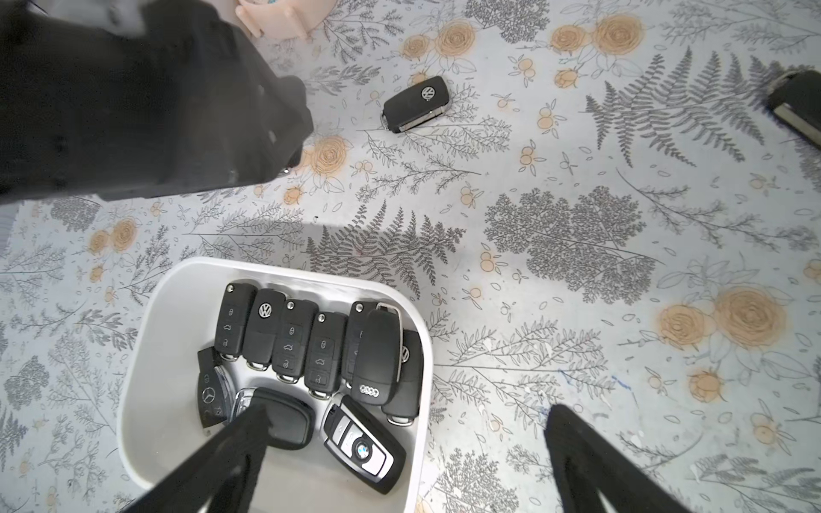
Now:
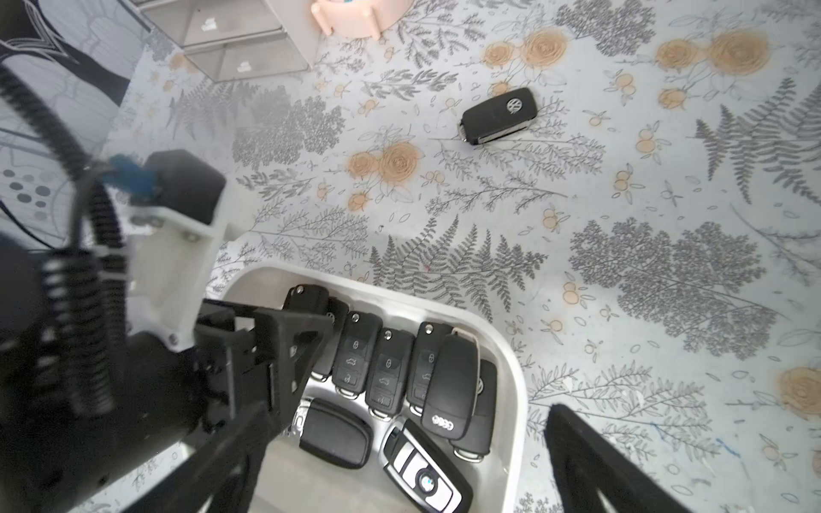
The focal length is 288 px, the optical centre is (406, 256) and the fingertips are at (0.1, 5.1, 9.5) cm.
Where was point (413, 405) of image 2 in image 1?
[347, 380]
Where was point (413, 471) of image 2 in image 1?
[350, 442]
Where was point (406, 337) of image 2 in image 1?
[339, 318]
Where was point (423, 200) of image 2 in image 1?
[353, 189]
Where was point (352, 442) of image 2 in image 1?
[293, 424]
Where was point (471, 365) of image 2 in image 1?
[394, 335]
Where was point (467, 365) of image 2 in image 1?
[390, 336]
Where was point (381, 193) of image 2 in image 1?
[314, 185]
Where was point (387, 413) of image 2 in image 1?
[325, 392]
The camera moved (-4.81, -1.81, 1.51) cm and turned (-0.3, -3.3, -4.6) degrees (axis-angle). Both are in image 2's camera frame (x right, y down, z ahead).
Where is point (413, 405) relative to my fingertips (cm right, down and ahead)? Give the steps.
In image 1: (347, 380)
Lens distortion: small
Without the rotation = (347, 380) rotated by (0.3, 3.3, 4.6) degrees = (355, 372)
Shift in x = 355 - 413 = -58 px
Pixels from centre = 355 - 406 = -51 px
Depth = (focal length * move right - pixels from centre * move ahead) / shift = (288 * (-4.81) - (-51) * 1.51) / (-58) = (-1385.28 - (-77.01)) / (-58) = -1308.27 / (-58) = 22.6 cm
Right of the camera: about 0.6 cm
Down from the camera: about 10.9 cm
From the fingertips = (right, down, depth) - fingertips = (0.6, 10.9, 22.6) - (0.1, 5.1, 9.5) = (0.5, 5.8, 13.1) cm
Would closing now pinch that exact spot? no
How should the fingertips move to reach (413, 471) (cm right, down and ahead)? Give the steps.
In image 1: (350, 442)
Lens distortion: small
Without the rotation = (350, 442) rotated by (0.3, 3.3, 4.6) degrees = (353, 434)
Shift in x = 353 - 413 = -60 px
Pixels from centre = 353 - 406 = -53 px
Depth = (focal length * move right - pixels from centre * move ahead) / shift = (288 * (-4.81) - (-53) * 1.51) / (-60) = (-1385.28 - (-80.03)) / (-60) = -1305.25 / (-60) = 21.8 cm
Right of the camera: about 0.6 cm
Down from the camera: about 15.2 cm
From the fingertips = (right, down, depth) - fingertips = (0.6, 15.2, 21.8) - (0.1, 5.1, 9.5) = (0.5, 10.1, 12.3) cm
Would closing now pinch that exact spot? no
